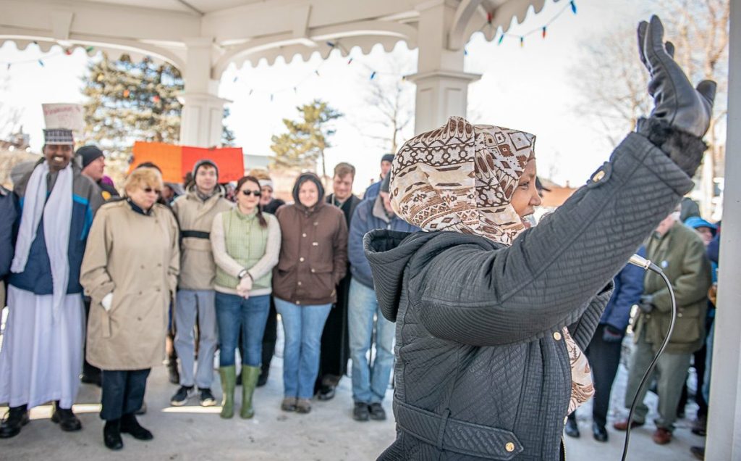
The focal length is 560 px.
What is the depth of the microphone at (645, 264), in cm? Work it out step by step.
Edges: (629, 258), (661, 271)
Real size across the line of sight ≈ 9.2 cm
Size in pixels = √((661 − 629)² + (271 − 258)²) = 35 px
Distance from the camera = focal length × real size ÷ size in pixels = 560 × 9.2 ÷ 35 = 147.2 cm
